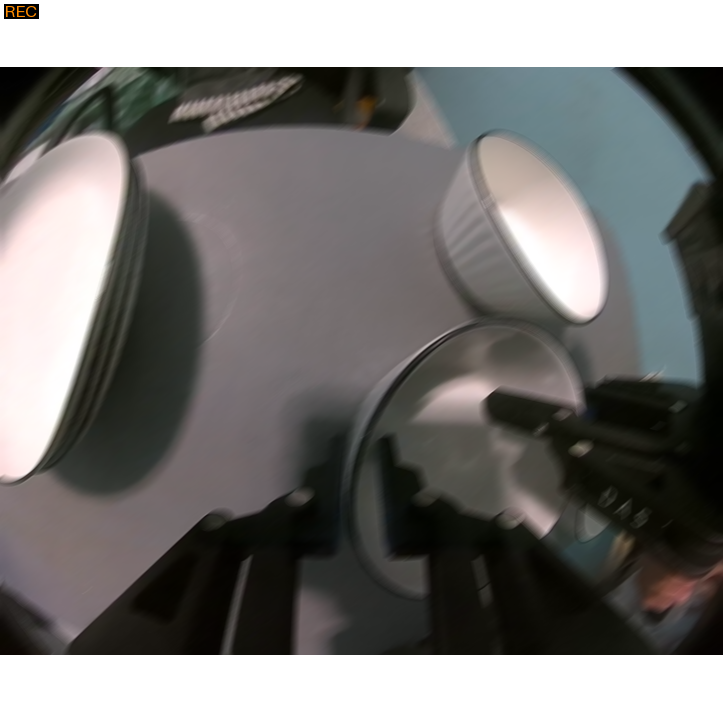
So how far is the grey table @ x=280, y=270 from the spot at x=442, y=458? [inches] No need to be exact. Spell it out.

Five inches.

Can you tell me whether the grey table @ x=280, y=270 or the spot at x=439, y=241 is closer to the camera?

The grey table @ x=280, y=270.

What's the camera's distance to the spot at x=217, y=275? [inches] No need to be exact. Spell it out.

Five inches.

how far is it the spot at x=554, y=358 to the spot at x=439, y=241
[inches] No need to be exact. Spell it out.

Four inches.

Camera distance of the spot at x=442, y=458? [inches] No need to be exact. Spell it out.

Six inches.

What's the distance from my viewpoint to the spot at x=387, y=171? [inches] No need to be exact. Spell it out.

Six inches.

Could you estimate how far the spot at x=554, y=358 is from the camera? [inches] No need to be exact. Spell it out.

Four inches.

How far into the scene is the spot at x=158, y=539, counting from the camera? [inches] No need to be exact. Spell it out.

Four inches.

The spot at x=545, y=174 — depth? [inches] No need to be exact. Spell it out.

Five inches.

